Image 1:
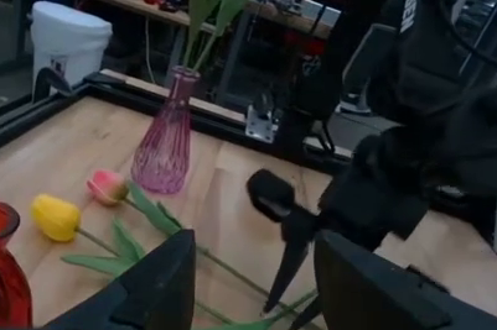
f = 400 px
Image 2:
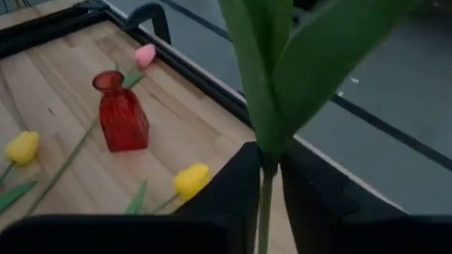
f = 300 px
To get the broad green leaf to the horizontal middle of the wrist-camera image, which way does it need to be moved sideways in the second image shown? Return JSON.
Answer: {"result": "left"}
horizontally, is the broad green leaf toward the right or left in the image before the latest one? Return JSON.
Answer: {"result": "left"}
